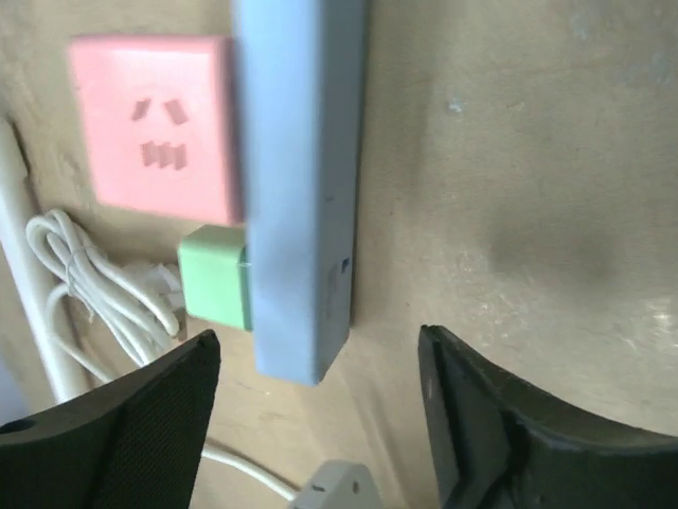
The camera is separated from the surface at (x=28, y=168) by 33.8 cm.
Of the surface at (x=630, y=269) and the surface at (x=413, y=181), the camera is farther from the surface at (x=413, y=181).
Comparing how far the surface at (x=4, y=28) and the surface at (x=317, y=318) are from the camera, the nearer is the surface at (x=317, y=318).
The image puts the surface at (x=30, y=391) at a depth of 51.9 cm.
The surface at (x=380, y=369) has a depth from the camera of 21.5 cm.
